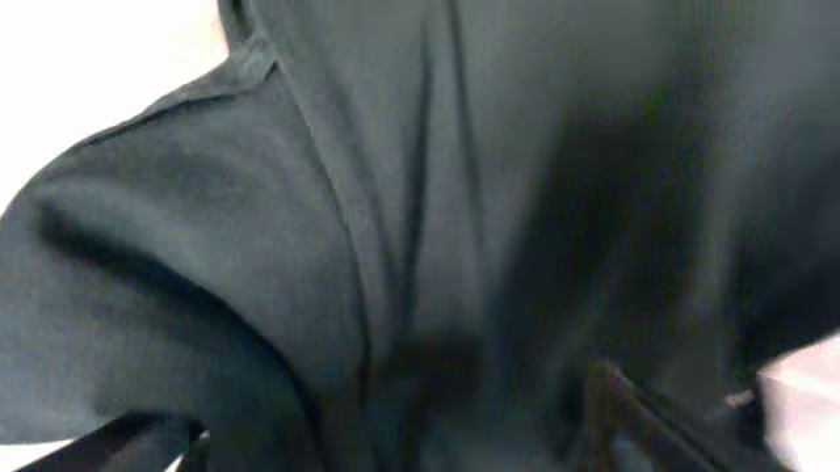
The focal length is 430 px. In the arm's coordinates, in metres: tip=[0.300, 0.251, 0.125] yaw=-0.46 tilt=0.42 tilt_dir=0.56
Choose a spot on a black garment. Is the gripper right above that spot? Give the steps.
Black garment: pixel (474, 194)
Where the gripper would land: (373, 308)
Gap right in the image ~ 0.038 m
Gap up in the image ~ 0.045 m
Image right, in the arm's axes = (cos(yaw), sin(yaw)) = (cos(-0.46), sin(-0.46)) = (0.896, -0.444)
Image up, in the arm's axes = (-sin(yaw), cos(yaw)) = (0.444, 0.896)
Move = gap right * image right + gap up * image up = 0.038 * (0.896, -0.444) + 0.045 * (0.444, 0.896) = (0.054, 0.023) m
Target = tip + move = (0.300, 0.251) + (0.054, 0.023) = (0.354, 0.274) m
Length of the move = sqrt(0.054**2 + 0.023**2) = 0.059 m
Lined up (within 0.02 m)? 0.059 >= 0.02, so no
